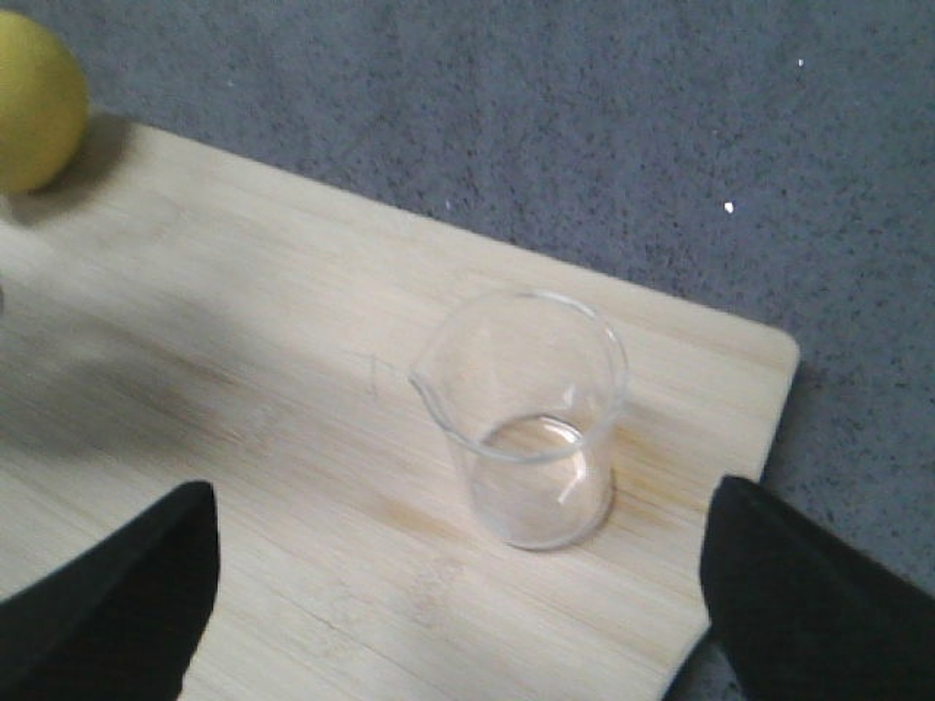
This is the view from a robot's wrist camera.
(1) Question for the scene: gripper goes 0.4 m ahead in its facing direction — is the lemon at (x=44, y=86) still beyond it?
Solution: no
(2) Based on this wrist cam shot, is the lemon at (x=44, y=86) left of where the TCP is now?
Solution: yes
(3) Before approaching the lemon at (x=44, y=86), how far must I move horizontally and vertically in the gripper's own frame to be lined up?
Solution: left 0.175 m, up 0.062 m
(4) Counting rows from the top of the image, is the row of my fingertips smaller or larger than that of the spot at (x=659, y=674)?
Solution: smaller
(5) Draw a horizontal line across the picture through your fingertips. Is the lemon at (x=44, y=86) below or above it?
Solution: above
